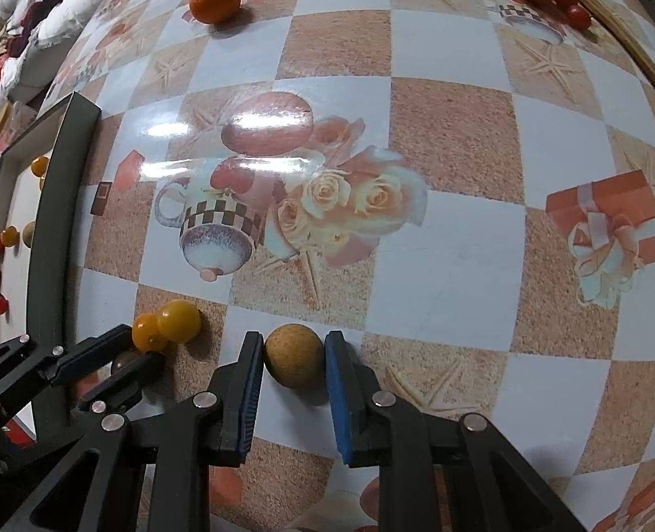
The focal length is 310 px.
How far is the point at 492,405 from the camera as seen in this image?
110 millimetres

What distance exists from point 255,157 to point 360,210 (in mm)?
61

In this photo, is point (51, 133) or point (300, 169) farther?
point (51, 133)

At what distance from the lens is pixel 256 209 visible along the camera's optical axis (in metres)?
0.14

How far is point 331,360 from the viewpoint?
10.2cm

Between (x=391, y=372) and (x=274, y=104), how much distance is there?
145 mm

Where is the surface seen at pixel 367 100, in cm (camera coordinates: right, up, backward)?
(2.2, 8.2, -13.7)

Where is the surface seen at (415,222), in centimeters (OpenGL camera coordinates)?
(3.8, 1.8, -12.6)

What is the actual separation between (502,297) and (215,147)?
0.16 metres

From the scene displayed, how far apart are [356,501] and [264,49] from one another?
0.26 m

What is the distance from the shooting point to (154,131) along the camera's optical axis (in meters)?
0.17

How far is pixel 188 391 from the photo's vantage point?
0.14m

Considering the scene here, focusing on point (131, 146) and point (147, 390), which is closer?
point (147, 390)

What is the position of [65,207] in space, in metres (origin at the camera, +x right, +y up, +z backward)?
(-0.200, 0.046, -0.169)

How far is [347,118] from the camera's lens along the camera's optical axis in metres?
0.14

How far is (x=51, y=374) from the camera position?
0.333 feet

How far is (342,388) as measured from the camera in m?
0.09

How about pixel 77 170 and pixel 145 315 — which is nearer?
pixel 145 315

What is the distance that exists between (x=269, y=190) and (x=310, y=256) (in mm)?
39

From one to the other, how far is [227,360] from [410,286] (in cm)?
9.1

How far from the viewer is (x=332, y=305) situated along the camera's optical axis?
13.0cm

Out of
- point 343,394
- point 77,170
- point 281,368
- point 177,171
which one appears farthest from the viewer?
point 77,170

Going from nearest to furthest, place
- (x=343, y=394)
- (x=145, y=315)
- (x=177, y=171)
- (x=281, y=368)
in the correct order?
(x=343, y=394)
(x=281, y=368)
(x=145, y=315)
(x=177, y=171)
